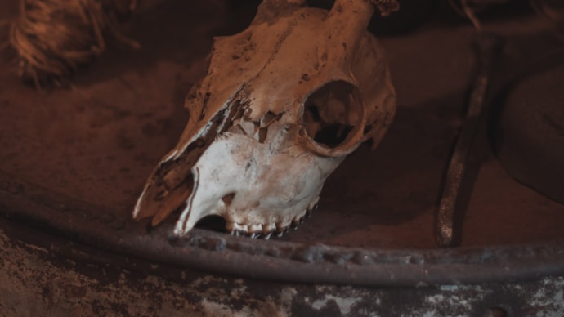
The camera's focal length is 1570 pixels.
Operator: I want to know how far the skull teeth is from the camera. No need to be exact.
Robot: ~89 cm
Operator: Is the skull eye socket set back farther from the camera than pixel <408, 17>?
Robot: no
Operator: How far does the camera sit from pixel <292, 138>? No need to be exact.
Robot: ~88 cm
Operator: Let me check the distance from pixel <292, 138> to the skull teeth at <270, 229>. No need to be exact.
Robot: ~5 cm
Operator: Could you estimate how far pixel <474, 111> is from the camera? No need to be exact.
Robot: ~103 cm
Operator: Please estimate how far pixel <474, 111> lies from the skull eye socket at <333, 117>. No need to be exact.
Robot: ~14 cm
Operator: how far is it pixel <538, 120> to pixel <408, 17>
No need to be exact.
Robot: ~19 cm
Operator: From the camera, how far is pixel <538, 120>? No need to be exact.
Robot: ~98 cm
